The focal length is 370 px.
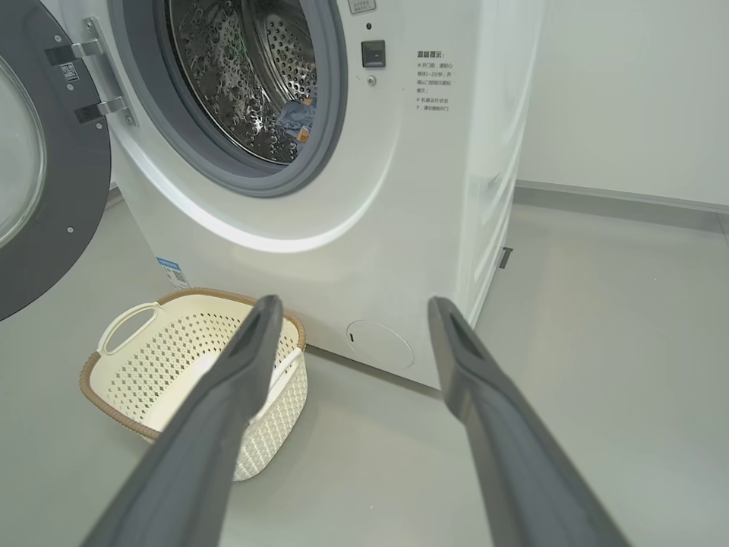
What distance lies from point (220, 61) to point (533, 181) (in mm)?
733

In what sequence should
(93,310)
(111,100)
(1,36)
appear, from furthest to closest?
1. (93,310)
2. (111,100)
3. (1,36)

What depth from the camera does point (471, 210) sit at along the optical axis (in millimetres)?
413

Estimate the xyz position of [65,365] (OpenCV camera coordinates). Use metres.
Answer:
(-0.588, 0.180, 0.682)

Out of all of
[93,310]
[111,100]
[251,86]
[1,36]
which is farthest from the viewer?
[93,310]

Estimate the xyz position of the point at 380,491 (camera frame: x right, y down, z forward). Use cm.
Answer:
(2.1, 28.6, 47.4)

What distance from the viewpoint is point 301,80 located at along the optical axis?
26.59 inches

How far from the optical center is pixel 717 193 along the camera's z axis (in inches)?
32.57

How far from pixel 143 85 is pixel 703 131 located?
998 mm

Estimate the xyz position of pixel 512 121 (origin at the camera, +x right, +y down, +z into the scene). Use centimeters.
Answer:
(19.7, -20.5, 53.5)

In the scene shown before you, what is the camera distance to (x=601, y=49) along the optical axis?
2.511 ft

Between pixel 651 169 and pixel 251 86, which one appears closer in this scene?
pixel 251 86

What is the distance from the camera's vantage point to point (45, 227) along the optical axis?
18.01 inches

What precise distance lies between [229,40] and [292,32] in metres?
0.114

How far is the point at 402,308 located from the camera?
49.7 cm

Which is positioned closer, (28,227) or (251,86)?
(28,227)

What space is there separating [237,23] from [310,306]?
0.530 meters

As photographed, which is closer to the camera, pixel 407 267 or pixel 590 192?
pixel 407 267

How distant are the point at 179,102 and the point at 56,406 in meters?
0.556

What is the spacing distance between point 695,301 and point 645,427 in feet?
1.128

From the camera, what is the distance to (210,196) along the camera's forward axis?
0.551 meters

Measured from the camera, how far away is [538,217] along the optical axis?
1012mm

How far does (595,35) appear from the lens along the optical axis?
2.478 ft
